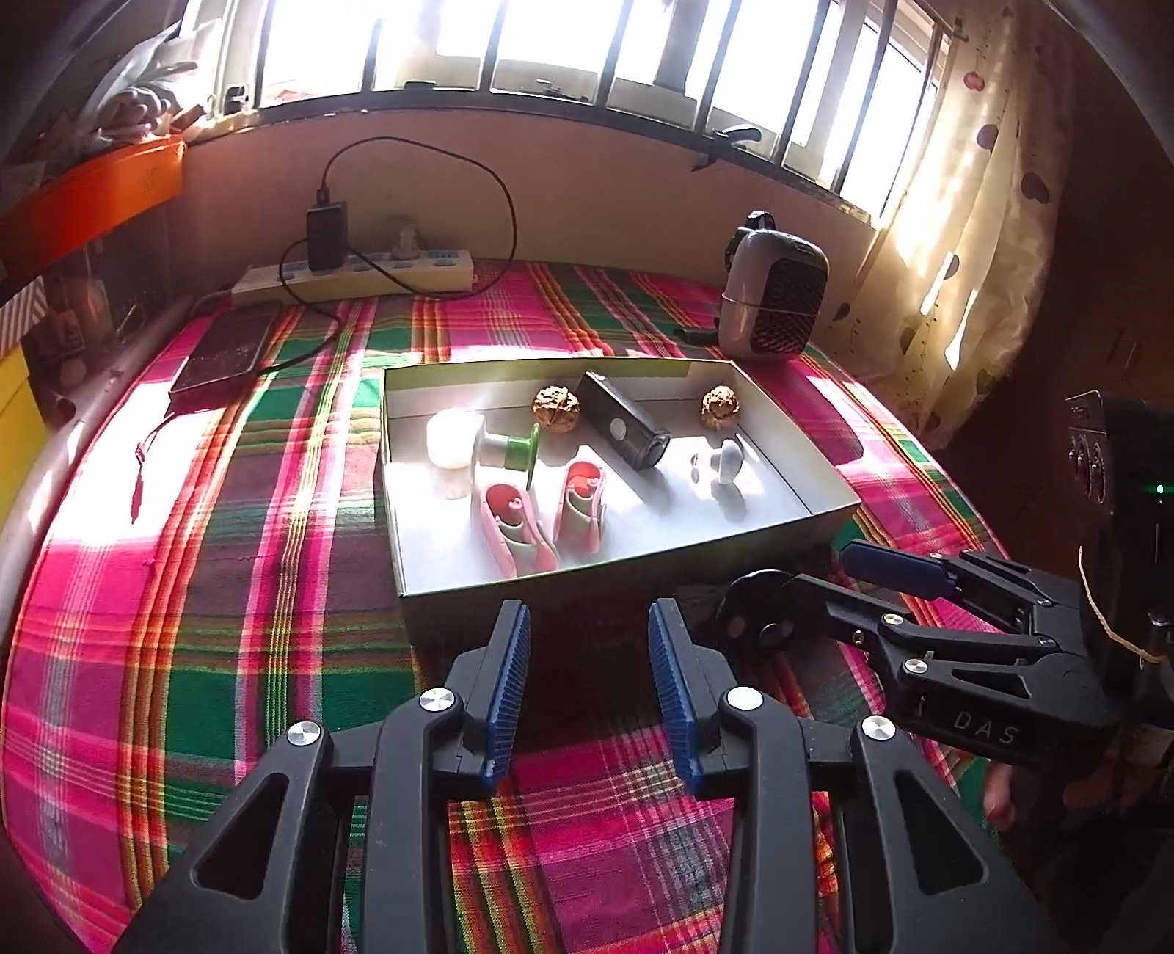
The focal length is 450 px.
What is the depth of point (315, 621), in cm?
15.4
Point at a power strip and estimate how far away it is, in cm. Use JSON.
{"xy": [438, 269], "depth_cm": 37.9}
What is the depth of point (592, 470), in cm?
22.3
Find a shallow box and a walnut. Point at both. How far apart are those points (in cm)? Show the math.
Shallow box: at (674, 528), depth: about 23.0 cm
Walnut: at (556, 409), depth: about 24.6 cm
Gap in the image plane: about 8.9 cm
Depth gap = 24.6 - 23.0 = 1.6 cm
Distance = sqrt(gap in the image plane^2 + depth gap^2) = sqrt(8.9^2 + 1.6^2) = 9.0 cm
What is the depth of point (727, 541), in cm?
18.4
